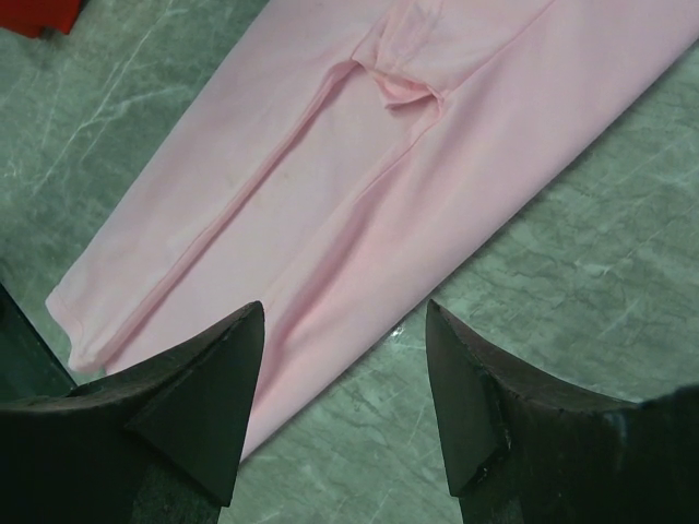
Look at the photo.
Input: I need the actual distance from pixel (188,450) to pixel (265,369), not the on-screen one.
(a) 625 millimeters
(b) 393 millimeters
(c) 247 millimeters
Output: (c) 247 millimeters
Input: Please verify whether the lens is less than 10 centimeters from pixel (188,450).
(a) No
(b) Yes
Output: (b) Yes
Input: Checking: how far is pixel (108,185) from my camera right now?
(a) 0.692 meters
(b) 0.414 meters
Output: (b) 0.414 meters
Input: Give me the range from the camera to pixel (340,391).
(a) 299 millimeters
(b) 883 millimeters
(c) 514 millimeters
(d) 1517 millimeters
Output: (a) 299 millimeters
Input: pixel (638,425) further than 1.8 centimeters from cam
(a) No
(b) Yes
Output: (b) Yes
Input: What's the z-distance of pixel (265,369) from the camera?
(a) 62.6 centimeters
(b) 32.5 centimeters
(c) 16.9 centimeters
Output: (b) 32.5 centimeters
